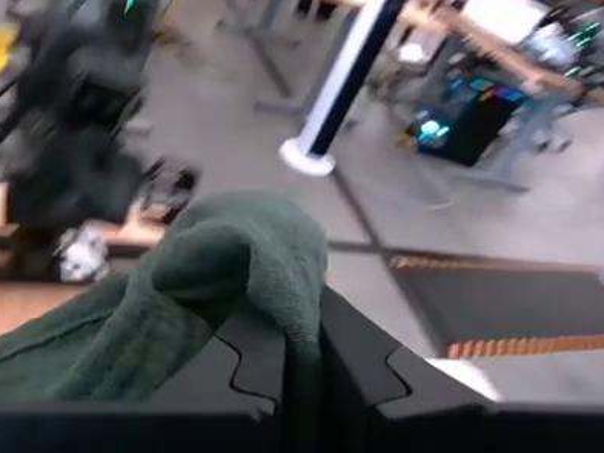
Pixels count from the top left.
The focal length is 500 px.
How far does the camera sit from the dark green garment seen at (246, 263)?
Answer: about 0.10 meters
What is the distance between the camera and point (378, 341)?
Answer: about 0.08 meters
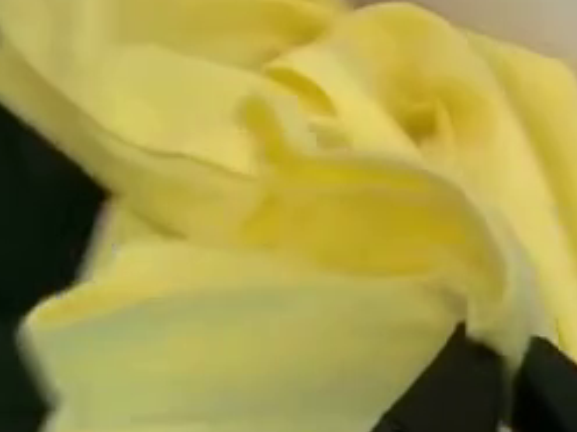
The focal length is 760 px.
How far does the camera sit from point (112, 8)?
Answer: about 0.29 meters
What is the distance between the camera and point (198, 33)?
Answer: about 0.31 meters
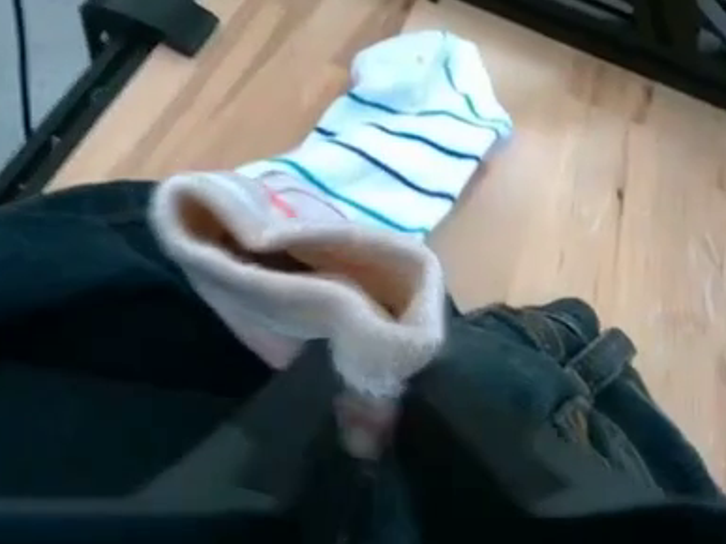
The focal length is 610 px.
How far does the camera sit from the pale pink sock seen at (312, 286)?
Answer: about 0.11 meters
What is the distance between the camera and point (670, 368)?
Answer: about 0.25 meters
